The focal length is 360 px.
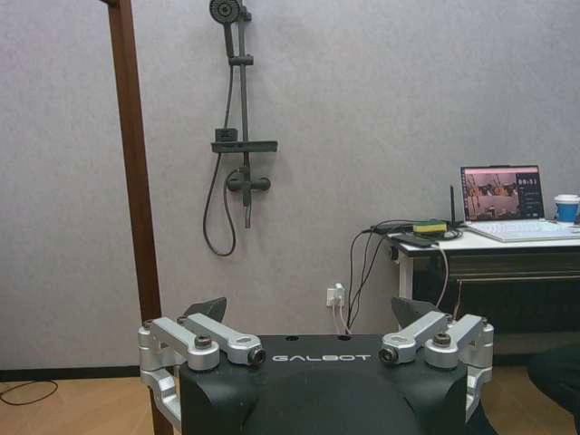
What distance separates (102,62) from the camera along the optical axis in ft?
5.080

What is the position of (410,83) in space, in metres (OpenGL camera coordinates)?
(0.526, 0.609, -1.560)

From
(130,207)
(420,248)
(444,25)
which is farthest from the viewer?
(444,25)

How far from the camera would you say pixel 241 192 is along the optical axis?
1.626 m

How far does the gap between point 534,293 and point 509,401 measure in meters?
0.580

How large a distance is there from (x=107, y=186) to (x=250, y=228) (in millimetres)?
685

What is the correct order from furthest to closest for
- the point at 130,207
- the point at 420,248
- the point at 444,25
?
the point at 444,25 → the point at 420,248 → the point at 130,207

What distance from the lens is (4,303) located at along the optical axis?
171.8 cm

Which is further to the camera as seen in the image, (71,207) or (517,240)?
(71,207)

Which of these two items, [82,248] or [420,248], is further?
[82,248]

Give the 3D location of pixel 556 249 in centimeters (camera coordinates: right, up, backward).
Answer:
(85.6, -8.9, -113.8)

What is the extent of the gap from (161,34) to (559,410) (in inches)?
90.36

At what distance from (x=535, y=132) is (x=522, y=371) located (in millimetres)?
1129

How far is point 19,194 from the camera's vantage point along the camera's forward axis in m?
1.638

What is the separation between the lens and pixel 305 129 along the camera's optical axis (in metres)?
1.589

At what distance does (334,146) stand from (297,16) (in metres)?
0.572

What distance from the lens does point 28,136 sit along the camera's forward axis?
5.250 ft

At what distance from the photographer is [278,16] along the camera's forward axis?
151.8 cm

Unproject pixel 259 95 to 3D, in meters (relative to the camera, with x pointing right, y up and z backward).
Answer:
(-0.140, 0.558, -1.567)

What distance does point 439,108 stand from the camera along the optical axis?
5.169ft

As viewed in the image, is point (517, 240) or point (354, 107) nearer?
point (517, 240)

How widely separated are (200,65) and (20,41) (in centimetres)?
79.0

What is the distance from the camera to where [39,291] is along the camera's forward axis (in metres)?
1.706
